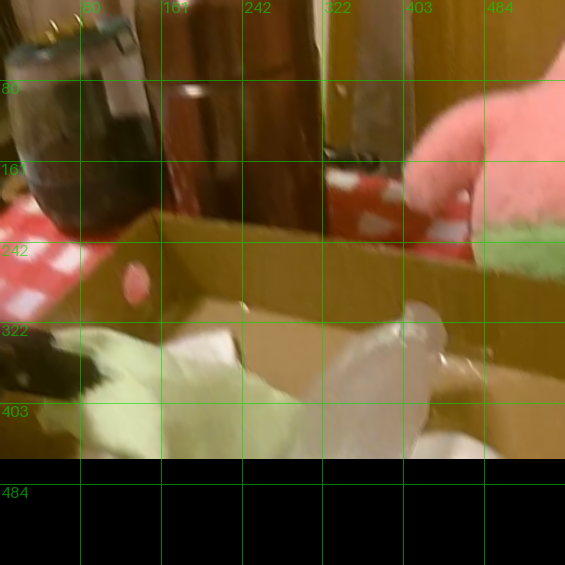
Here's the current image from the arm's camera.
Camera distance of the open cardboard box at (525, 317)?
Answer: 26 cm
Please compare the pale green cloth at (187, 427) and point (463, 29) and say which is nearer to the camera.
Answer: the pale green cloth at (187, 427)
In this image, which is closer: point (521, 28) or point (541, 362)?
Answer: point (541, 362)
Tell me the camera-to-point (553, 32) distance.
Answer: 35 cm
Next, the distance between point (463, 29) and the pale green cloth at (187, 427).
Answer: 32 cm
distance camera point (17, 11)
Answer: 191 cm
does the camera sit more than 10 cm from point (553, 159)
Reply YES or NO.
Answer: YES
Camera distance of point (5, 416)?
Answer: 26 cm
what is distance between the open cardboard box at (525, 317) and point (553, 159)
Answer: 8 cm
